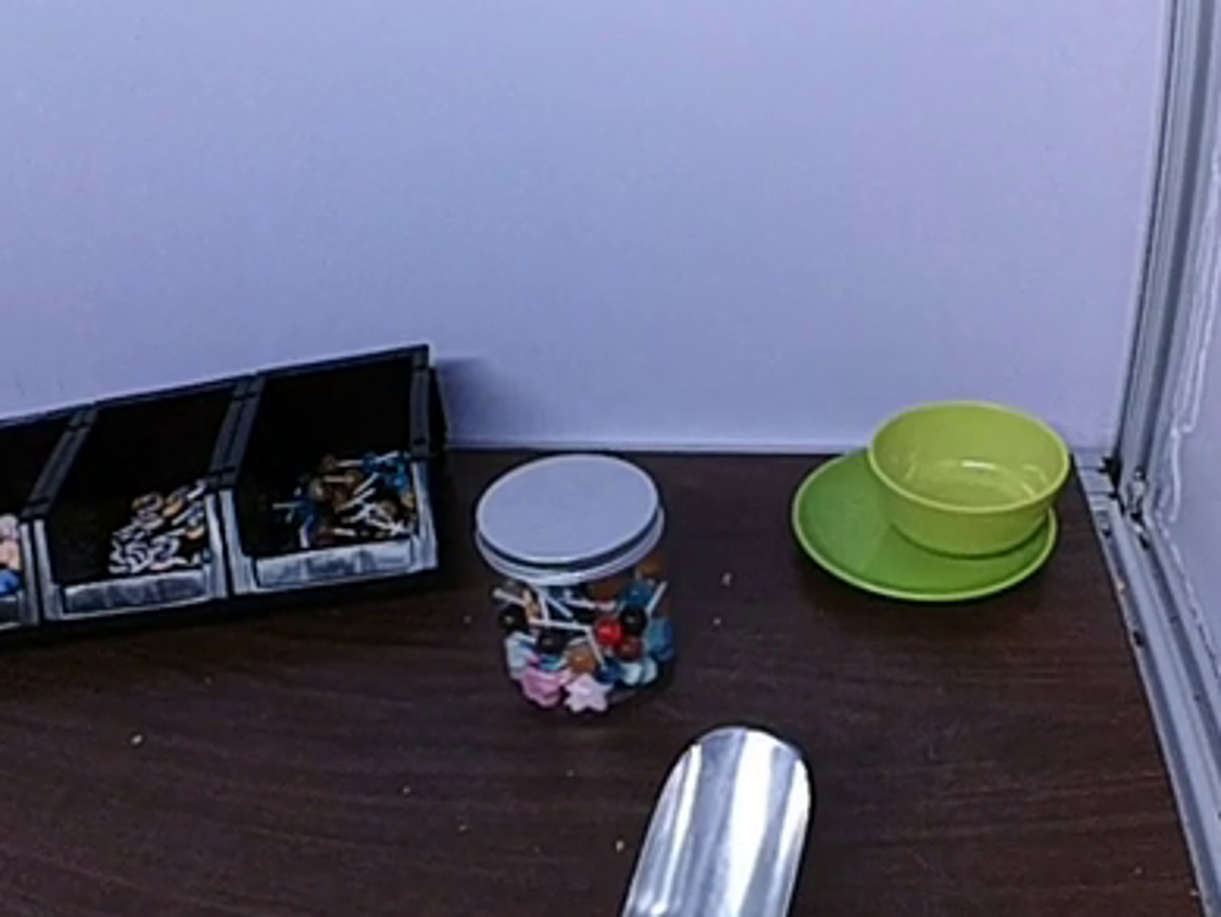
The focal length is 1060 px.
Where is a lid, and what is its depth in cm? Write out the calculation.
Pixel: (568, 514)
Edges: (476, 524), (660, 510)
Size in pixels = sqrt((660 - 476)^2 + (524 - 510)^2) = 185 px
Physical size: about 8.4 cm
Distance from the camera = focal length * physical size / size in pixels = 1060 * 8.4 / 185 = 48.1 cm
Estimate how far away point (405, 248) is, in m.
0.676
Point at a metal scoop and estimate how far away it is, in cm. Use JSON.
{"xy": [721, 849], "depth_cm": 37.0}
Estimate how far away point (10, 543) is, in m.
0.613
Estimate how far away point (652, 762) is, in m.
0.477
